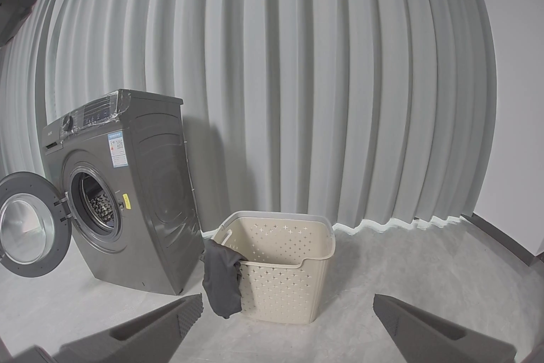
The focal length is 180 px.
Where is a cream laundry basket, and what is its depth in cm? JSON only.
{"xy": [284, 273], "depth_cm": 51.8}
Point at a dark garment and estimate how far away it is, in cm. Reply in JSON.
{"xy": [221, 277], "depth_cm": 50.3}
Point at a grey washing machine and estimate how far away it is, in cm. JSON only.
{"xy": [128, 195], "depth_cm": 51.0}
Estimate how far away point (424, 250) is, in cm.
99.7
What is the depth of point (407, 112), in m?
0.920
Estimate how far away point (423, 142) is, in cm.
100.7
